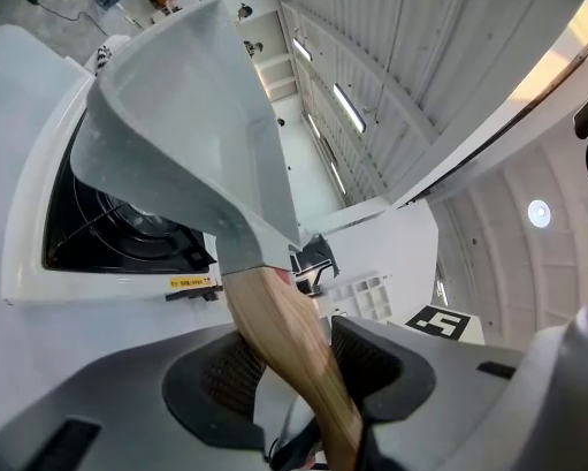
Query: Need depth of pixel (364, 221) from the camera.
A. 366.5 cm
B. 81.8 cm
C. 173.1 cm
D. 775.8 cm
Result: A
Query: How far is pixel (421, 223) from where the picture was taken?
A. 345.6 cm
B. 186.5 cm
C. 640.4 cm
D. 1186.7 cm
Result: A
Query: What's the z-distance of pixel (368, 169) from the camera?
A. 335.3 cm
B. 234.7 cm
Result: A
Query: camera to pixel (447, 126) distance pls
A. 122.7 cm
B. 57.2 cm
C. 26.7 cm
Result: A
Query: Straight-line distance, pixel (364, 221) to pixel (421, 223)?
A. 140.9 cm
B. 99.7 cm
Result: A
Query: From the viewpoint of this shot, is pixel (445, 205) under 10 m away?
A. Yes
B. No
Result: A
